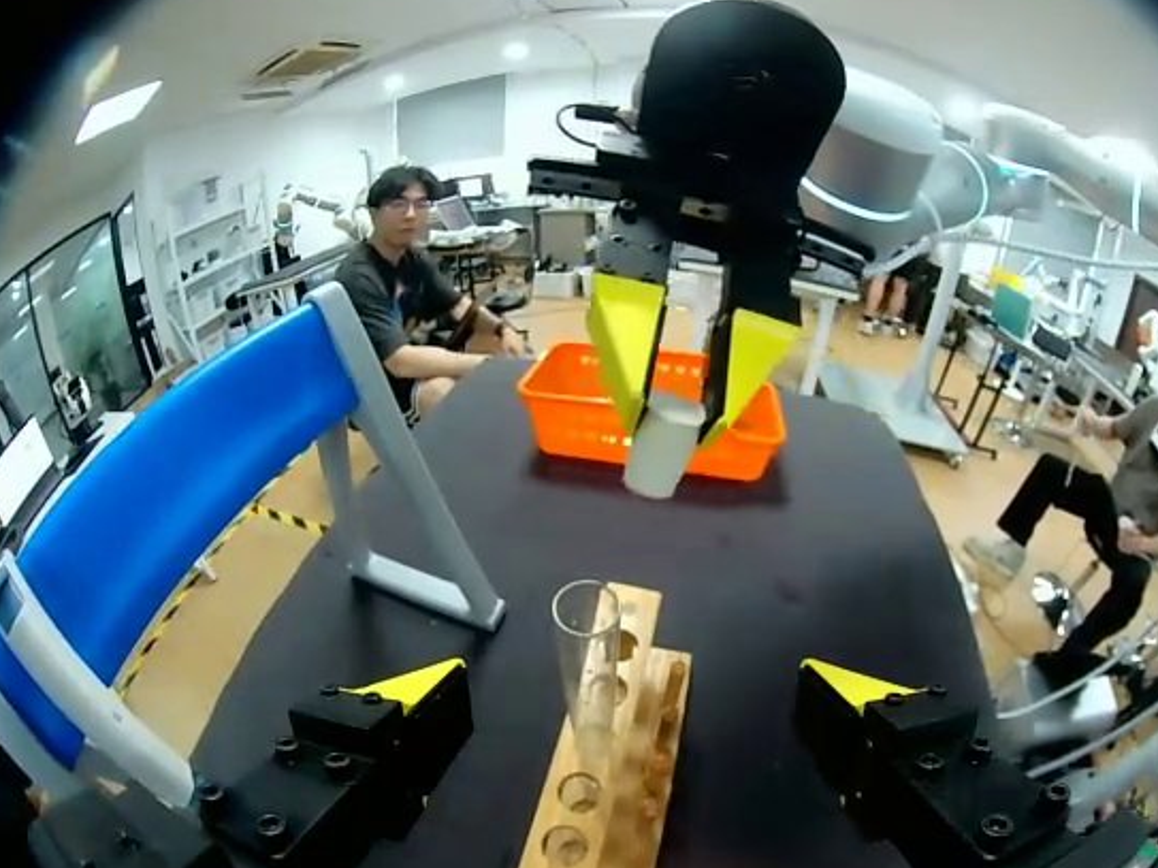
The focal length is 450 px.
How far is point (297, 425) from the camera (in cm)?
18.3
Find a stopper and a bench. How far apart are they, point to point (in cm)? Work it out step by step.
Stopper: at (666, 440), depth ≈ 11.5 cm
Bench: at (822, 587), depth ≈ 39.8 cm
Difference in the image plane ≈ 19.9 cm
Depth difference = 39.8 − 11.5 = 28.3 cm
Distance = √(difference in the image plane² + depth difference²) = √(19.9² + 28.3²) = 34.6 cm
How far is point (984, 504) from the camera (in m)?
1.72
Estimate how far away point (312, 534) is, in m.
1.43
